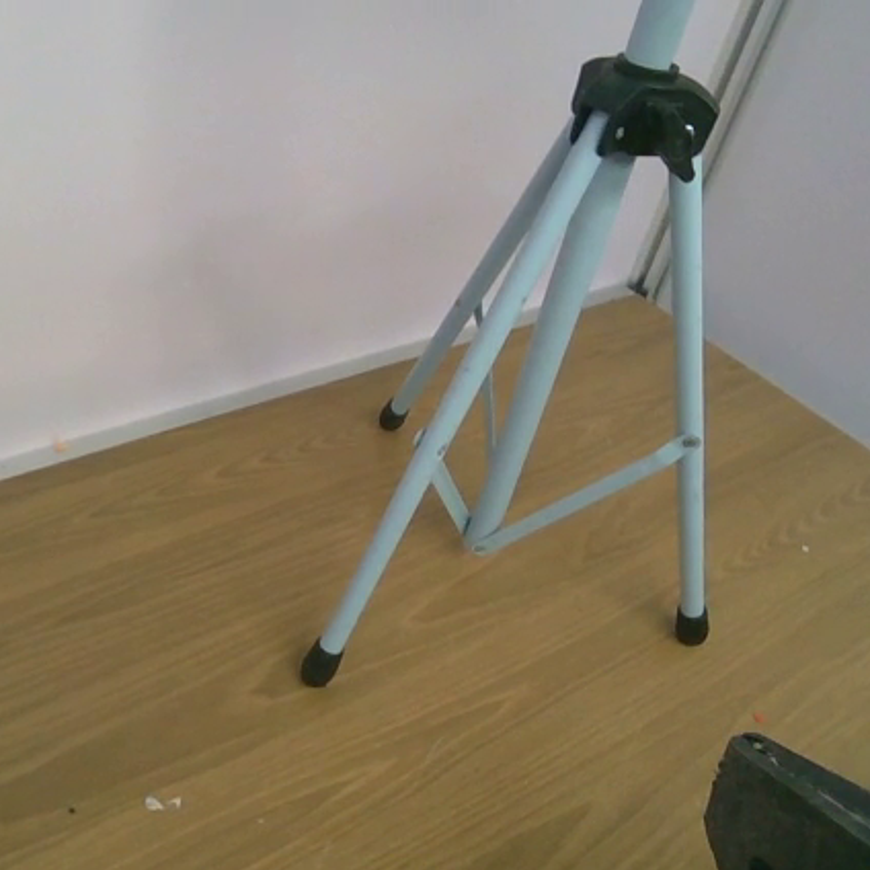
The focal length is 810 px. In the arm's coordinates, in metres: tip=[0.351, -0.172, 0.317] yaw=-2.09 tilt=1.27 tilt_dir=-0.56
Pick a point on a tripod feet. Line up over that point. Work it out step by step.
Tripod feet: at (317, 665)
Spot straight below the gripper: below the picture
Offset right in the picture ≈ 0.026 m
Offset up in the picture ≈ 0.216 m
Picture right, in the arm's axes = (cos(yaw), sin(yaw)) = (cos(-2.09), sin(-2.09)) = (-0.496, -0.868)
Picture up, in the arm's axes = (-sin(yaw), cos(yaw)) = (0.868, -0.496)
Move = offset right × picture right + offset up × picture up = 0.026 × (-0.496, -0.868) + 0.216 × (0.868, -0.496) = (0.175, -0.130) m
Goal = tip + move = (0.351, -0.172) + (0.175, -0.130) = (0.526, -0.302) m
Distance to move = √(0.175² + (-0.130)²) = 0.218 m
Lined up to begin with (within 0.02 m)? 0.218 ≥ 0.02, so no
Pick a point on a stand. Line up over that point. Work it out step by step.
Stand: at (637, 107)
Spot straight below the gripper: below the picture
Offset right in the picture ≈ 0.123 m
Offset up in the picture ≈ 0.281 m
Picture right, in the arm's axes = (cos(yaw), sin(yaw)) = (cos(-2.09), sin(-2.09)) = (-0.496, -0.868)
Picture up, in the arm's axes = (-sin(yaw), cos(yaw)) = (0.868, -0.496)
Move = offset right × picture right + offset up × picture up = 0.123 × (-0.496, -0.868) + 0.281 × (0.868, -0.496) = (0.183, -0.246) m
Goal = tip + move = (0.351, -0.172) + (0.183, -0.246) = (0.534, -0.418) m
Distance to move = √(0.183² + (-0.246)²) = 0.307 m
Lined up to begin with (within 0.02 m)? 0.307 ≥ 0.02, so no
